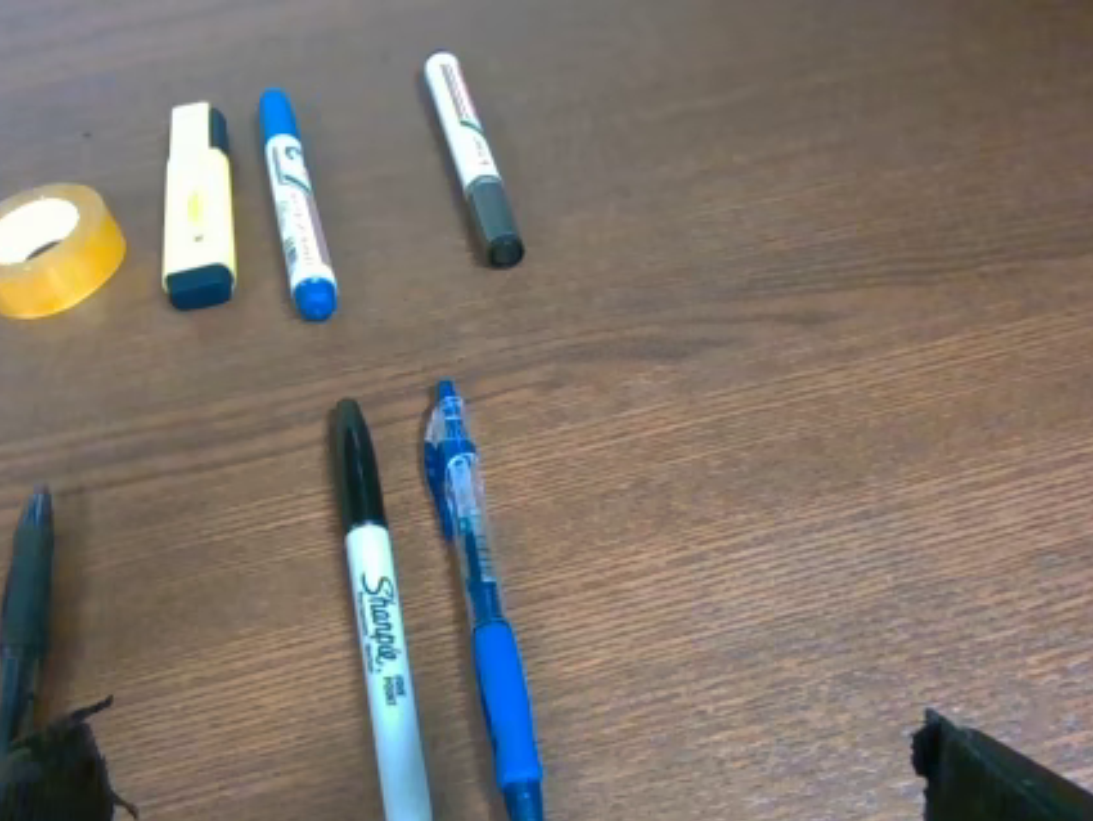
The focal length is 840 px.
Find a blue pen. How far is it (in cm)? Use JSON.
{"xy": [451, 451], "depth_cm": 25.0}
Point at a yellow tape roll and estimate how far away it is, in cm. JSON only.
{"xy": [45, 245], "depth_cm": 30.9}
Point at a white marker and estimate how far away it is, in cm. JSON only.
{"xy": [405, 786], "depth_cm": 19.4}
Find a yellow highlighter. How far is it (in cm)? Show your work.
Position in the image: (199, 227)
Opposite edges: (165, 207), (230, 207)
Apparent span = 230 − 165 = 65 px
Real span ≈ 2.5 cm
Depth = focal length × real span / apparent span = 840 × 2.5 / 65 = 32.3 cm
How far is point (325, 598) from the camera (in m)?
0.234
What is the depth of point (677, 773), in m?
0.201
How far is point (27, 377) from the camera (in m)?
0.294
